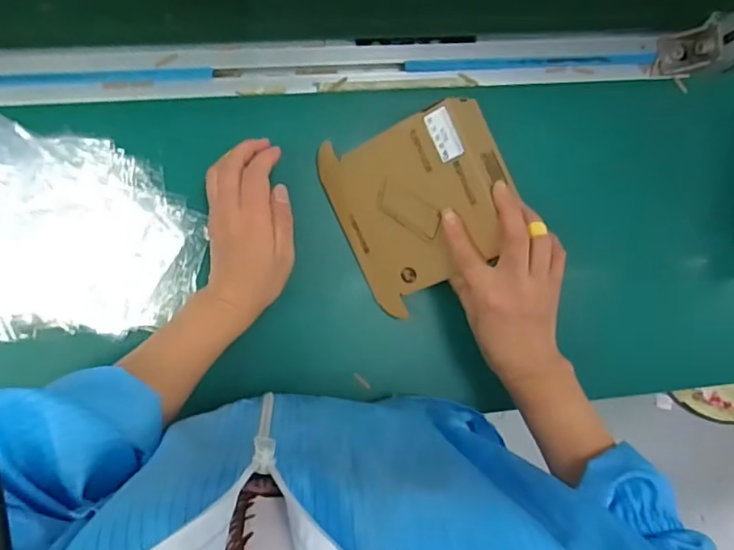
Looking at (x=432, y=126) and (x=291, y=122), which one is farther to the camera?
(x=291, y=122)

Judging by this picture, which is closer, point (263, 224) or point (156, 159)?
point (263, 224)

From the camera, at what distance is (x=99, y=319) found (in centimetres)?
47.3

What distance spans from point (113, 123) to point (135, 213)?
81 millimetres

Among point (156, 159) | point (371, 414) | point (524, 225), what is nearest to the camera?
point (371, 414)

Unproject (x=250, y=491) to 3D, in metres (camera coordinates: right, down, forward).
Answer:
(-0.050, 0.093, 0.243)

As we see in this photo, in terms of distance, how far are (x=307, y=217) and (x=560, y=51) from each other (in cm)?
29.0

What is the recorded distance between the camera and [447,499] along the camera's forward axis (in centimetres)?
25.7

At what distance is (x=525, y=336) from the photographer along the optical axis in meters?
0.43

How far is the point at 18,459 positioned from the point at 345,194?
0.993 ft

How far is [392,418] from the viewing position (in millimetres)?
390

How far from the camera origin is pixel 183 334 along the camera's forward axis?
40.7 cm

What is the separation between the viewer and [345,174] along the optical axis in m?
0.48

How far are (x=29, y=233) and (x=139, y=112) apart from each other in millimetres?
134

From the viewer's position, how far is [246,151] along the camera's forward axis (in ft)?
1.44

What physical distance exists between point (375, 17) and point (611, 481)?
16.81 inches

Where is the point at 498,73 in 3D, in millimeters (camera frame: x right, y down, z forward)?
(125, -192, 537)

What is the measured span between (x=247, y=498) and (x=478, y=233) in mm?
284

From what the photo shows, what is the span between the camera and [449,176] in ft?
1.48

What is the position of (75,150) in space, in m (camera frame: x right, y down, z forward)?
(-0.242, -0.103, 0.469)

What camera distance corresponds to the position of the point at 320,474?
26.4cm

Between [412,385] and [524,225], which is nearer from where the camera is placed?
[524,225]

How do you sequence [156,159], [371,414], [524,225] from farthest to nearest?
[156,159] > [524,225] > [371,414]
